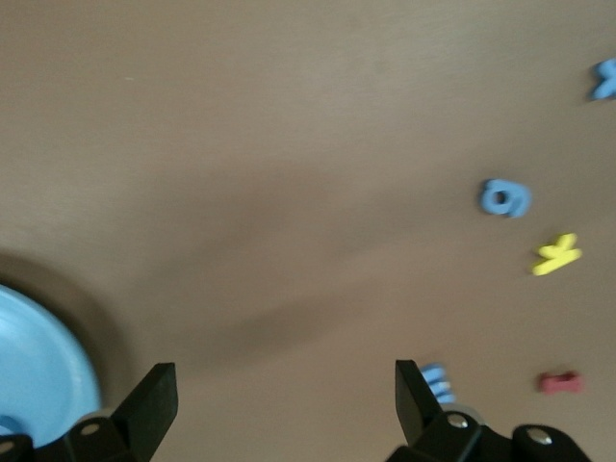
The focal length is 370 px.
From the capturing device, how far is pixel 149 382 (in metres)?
0.130

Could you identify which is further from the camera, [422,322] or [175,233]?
[422,322]

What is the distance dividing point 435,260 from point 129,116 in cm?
23.6

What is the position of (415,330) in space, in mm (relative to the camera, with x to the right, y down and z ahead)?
(83, 77, 292)

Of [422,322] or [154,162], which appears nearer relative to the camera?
[154,162]

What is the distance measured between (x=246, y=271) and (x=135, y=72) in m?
0.150

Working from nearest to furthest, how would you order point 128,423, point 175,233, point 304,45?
point 128,423 → point 304,45 → point 175,233

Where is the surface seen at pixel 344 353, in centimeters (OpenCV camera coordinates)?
(2.7, 9.5, 29.3)

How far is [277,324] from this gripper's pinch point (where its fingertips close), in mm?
121

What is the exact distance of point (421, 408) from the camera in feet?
0.373

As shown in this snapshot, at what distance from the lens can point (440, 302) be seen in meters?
0.288

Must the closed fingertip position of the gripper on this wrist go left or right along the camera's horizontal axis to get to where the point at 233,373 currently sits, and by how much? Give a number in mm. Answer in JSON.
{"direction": "left", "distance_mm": 49}

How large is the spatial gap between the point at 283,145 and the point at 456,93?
0.123m

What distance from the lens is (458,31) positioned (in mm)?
242

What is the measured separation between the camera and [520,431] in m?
0.098

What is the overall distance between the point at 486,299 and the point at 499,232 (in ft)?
0.178

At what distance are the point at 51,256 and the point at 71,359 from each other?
76 mm

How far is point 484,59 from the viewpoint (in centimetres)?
24.7

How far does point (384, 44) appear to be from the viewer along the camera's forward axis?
0.241m

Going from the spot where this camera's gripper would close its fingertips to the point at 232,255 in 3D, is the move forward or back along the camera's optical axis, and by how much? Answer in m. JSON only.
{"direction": "forward", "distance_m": 0.104}

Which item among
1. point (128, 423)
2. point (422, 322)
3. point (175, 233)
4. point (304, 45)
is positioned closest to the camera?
point (128, 423)

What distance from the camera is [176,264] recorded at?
0.875 feet

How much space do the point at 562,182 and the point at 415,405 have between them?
0.770 ft

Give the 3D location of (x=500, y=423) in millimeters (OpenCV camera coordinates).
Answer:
(165, 165, 319)

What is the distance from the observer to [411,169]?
0.858ft

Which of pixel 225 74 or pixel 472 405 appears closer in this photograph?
pixel 225 74

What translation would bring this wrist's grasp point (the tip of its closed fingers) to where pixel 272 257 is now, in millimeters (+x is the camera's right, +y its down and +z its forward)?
(-16, -42, 106)
